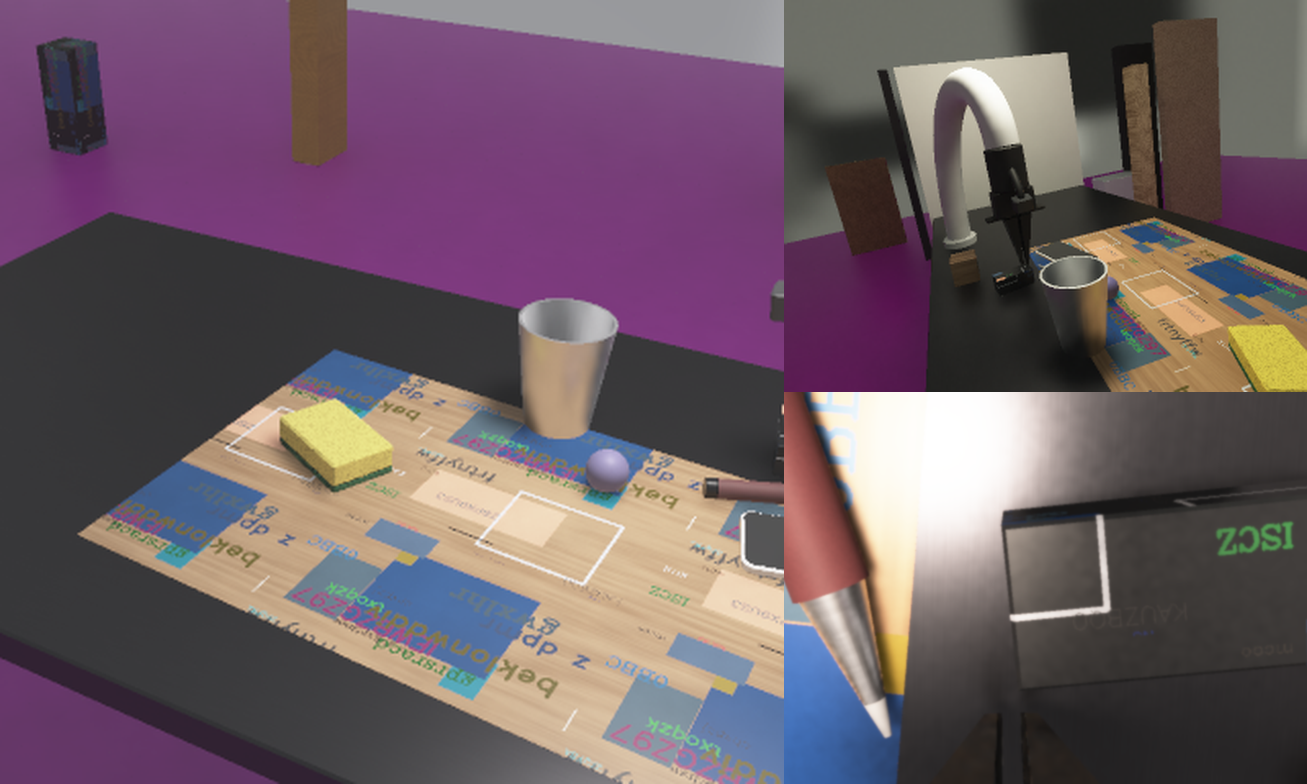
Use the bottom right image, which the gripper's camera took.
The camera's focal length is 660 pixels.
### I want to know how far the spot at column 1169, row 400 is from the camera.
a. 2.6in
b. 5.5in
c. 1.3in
b.

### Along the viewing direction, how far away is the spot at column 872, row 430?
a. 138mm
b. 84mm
a.

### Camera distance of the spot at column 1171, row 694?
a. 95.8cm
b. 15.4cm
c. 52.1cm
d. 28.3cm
b.

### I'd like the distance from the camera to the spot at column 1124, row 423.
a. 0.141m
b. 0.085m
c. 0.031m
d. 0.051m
a.

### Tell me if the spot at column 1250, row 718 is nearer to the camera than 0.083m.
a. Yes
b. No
b.

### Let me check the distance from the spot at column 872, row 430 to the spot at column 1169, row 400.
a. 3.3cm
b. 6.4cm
b.

